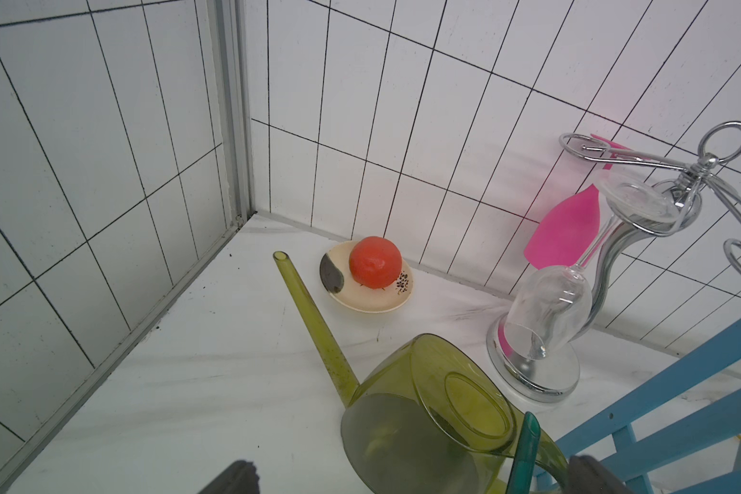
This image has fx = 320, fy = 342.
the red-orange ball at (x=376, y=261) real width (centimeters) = 8.5
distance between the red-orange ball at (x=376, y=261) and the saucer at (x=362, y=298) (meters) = 0.058
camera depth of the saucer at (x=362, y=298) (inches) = 19.6
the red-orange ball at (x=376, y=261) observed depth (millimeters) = 491
